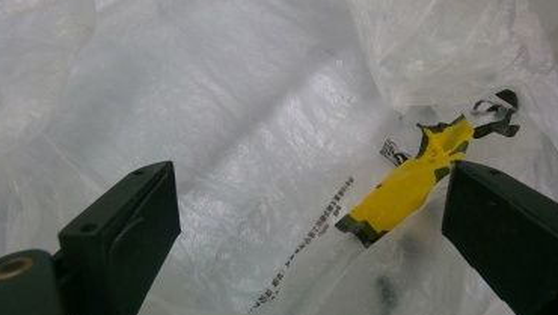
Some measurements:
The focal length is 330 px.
closer one? point column 14, row 97 / point column 453, row 148
Point column 453, row 148.
Please tell me the depth of point column 190, row 112 as seen from the camera. Use centimetres.
18.2 cm.
Point column 169, row 130 — depth in centimetres?
17.5 cm.
what depth is point column 213, row 61 at
Use centimetres.
19.8 cm.
the depth at point column 344, row 47 in centimetres?
22.8 cm.
Guess how far point column 195, row 103 is from the lens. Use centimetres.
18.5 cm.
